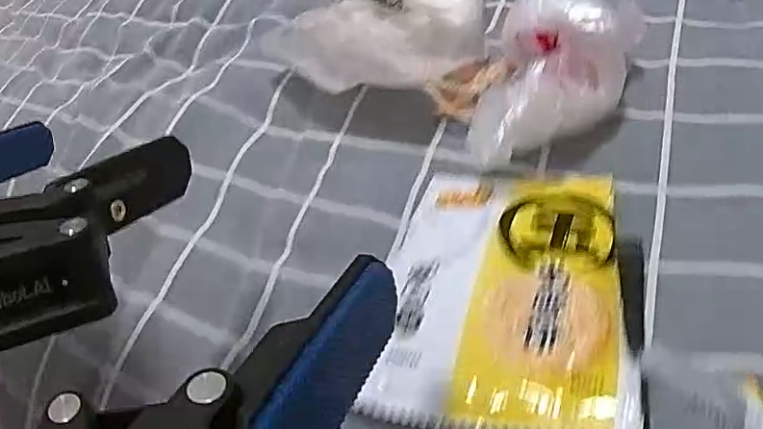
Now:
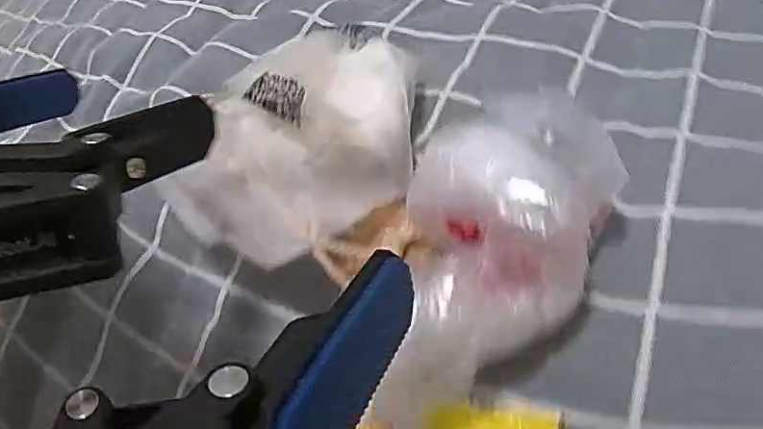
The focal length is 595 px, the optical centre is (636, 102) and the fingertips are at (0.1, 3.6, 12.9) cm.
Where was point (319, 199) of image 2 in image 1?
[424, 58]
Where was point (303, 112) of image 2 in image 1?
[405, 5]
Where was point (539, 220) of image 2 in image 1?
[599, 26]
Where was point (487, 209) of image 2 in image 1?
[564, 21]
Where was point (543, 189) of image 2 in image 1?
[600, 10]
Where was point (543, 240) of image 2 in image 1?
[601, 42]
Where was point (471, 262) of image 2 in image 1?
[551, 65]
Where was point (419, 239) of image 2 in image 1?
[506, 72]
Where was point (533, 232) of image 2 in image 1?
[595, 34]
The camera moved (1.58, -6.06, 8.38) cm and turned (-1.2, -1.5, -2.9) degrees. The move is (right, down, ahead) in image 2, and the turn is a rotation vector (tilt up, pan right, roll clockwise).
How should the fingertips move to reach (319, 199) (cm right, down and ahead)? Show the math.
In image 1: (424, 58)
Lens distortion: too large to triangulate
Estimated depth ≈ 16.6 cm
Right of the camera ≈ -9.9 cm
Down from the camera ≈ 3.0 cm
Offset = (right, down, depth) - fingertips = (-9.9, 3.0, 16.6) - (0.1, 3.6, 12.9) = (-10.0, -0.6, 3.7) cm
Would the fingertips close on that exact spot? no
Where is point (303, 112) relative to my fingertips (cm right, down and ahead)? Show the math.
In image 1: (405, 5)
Lens distortion: too large to triangulate
Estimated depth ≈ 17.8 cm
Right of the camera ≈ -11.2 cm
Down from the camera ≈ 0.3 cm
Offset = (right, down, depth) - fingertips = (-11.2, 0.3, 17.8) - (0.1, 3.6, 12.9) = (-11.3, -3.3, 4.9) cm
Would the fingertips close on that exact spot? no
